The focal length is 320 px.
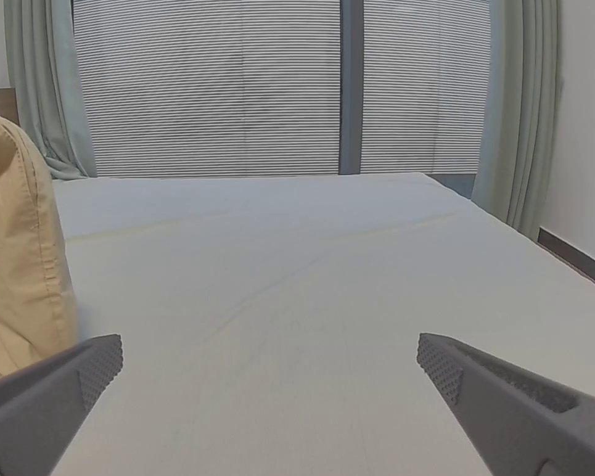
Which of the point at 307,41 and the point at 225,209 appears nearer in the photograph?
the point at 225,209

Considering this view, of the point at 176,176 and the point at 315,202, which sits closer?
the point at 315,202

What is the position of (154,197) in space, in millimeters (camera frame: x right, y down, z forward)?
(-540, -141, 1128)

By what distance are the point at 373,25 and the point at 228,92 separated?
2.509 feet

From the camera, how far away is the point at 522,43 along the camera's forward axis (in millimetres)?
1171

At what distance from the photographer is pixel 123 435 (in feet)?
1.134

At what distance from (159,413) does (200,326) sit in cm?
17.8

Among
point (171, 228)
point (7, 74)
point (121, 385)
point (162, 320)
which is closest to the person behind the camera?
point (121, 385)

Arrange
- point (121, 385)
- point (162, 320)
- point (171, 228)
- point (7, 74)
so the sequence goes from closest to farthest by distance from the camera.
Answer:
point (121, 385) < point (162, 320) < point (171, 228) < point (7, 74)

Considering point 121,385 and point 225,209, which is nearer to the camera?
point 121,385

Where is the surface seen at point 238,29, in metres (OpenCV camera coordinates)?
(-0.268, -0.968, 1.272)

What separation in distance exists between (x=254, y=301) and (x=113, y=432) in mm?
332

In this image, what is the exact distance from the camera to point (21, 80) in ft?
3.335

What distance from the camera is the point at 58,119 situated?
117.3 cm

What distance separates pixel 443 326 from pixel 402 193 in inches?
29.79

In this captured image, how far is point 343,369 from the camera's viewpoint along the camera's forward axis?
47.2cm

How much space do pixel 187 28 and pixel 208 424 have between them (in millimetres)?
1539

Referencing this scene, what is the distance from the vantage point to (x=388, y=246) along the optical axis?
822 mm

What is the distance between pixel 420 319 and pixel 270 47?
1334 mm

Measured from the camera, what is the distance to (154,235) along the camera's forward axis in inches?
33.23

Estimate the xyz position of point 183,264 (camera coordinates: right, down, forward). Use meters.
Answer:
(-0.263, 0.066, 0.720)

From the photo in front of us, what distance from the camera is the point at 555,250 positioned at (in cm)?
145.9

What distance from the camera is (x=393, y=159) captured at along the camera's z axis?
1516mm
